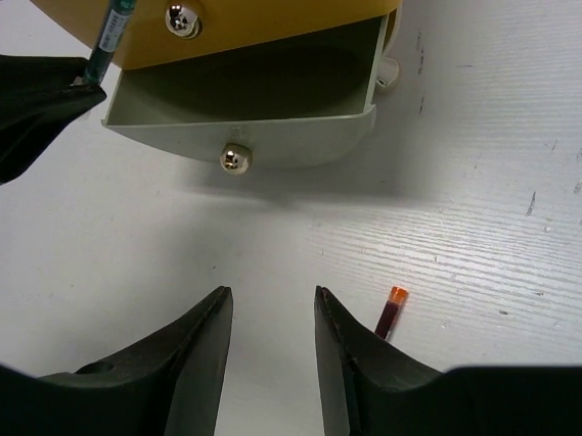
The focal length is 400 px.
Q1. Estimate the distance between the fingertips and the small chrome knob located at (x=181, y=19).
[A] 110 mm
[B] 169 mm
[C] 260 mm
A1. B

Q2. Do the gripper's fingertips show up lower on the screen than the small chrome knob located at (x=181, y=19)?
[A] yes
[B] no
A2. A

